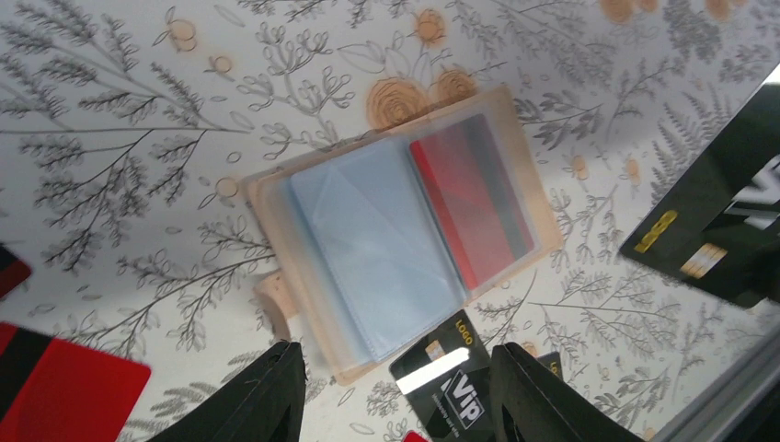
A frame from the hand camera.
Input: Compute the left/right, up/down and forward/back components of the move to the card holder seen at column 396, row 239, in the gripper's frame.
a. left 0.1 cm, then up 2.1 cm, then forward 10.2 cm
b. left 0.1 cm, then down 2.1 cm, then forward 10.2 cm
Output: b. left 0.1 cm, then down 2.1 cm, then forward 10.2 cm
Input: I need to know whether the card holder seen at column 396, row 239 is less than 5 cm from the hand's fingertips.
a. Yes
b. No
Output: b. No
